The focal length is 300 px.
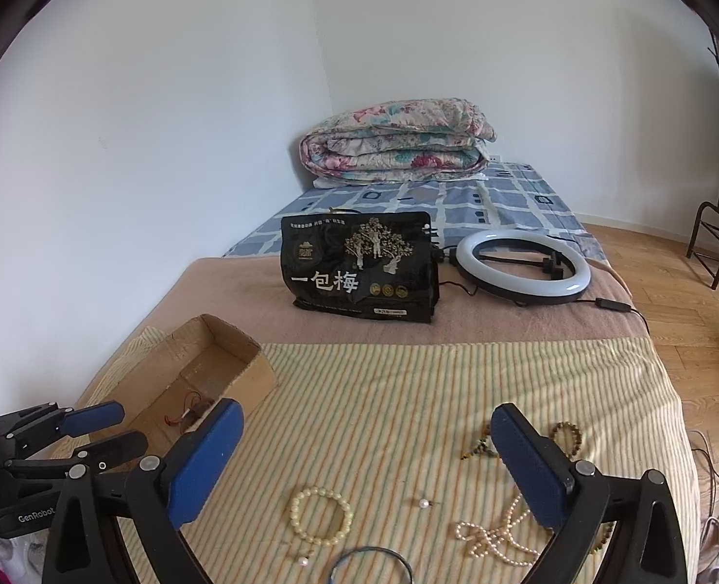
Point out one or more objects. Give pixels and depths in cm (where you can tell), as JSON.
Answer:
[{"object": "cream bead bracelet", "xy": [321, 514]}, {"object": "pearl necklace", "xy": [500, 535]}, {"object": "thin blue bangle", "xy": [370, 577]}, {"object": "striped cloth", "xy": [410, 380], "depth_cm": 33.1}]

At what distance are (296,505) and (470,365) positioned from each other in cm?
24.8

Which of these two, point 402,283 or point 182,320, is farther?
point 182,320

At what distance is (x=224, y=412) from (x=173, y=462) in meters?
0.030

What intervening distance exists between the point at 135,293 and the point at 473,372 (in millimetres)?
700

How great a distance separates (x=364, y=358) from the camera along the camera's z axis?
14.63 inches

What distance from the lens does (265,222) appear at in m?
0.990

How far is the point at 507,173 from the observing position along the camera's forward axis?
1100 millimetres

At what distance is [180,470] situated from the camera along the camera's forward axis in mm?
60

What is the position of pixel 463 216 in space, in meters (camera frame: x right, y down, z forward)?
(0.274, -0.203, 0.746)

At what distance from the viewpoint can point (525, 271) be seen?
468 millimetres

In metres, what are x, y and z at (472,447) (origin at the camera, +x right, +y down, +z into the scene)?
(0.110, 0.149, 0.247)

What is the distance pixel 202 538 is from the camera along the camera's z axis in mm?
193

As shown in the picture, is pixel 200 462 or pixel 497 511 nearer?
pixel 200 462

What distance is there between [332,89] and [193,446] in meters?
1.729

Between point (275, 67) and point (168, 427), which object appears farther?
point (275, 67)

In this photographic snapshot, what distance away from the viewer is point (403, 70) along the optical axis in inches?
47.25

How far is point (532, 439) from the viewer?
2.85 inches
